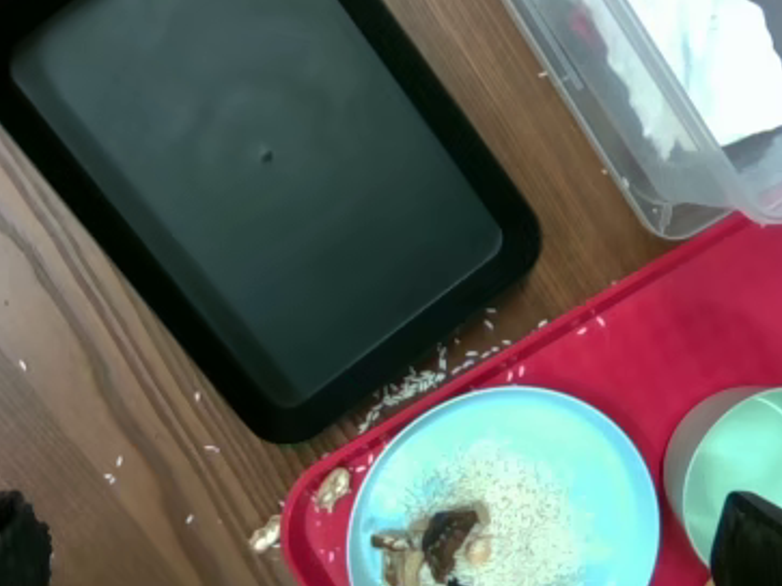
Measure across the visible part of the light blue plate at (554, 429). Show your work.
True size: about 18.6 cm
Opposite edges: (350, 527), (658, 527)
Apparent size = 658 - 350 = 308 px
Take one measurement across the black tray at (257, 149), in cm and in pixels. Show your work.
True size: about 20.7 cm
Opposite edges: (105, 248), (399, 30)
Apparent size = sqrt((399 - 105)^2 + (248 - 30)^2) = 366 px
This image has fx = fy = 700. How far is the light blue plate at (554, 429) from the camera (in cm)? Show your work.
Distance from the camera = focal length * true size / apparent size = 700 * 18.6 / 308 = 42.3 cm
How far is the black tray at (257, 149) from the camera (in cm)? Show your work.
Distance from the camera = focal length * true size / apparent size = 700 * 20.7 / 366 = 39.6 cm
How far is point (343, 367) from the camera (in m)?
0.41
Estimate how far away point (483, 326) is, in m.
0.42
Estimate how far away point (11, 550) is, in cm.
8.7
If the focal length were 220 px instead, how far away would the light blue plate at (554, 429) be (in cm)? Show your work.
Distance from the camera = focal length * true size / apparent size = 220 * 18.6 / 308 = 13.3 cm
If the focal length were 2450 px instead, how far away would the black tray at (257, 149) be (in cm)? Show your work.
Distance from the camera = focal length * true size / apparent size = 2450 * 20.7 / 366 = 138.6 cm
